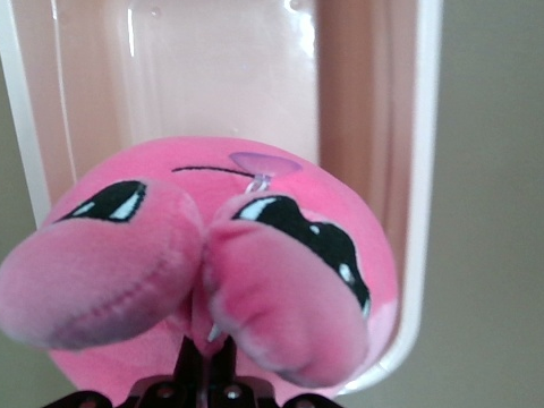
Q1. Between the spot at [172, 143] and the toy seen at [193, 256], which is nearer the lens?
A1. the toy seen at [193, 256]

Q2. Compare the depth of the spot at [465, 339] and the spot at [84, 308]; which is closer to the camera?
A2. the spot at [84, 308]

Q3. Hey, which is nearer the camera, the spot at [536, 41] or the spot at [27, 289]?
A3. the spot at [27, 289]

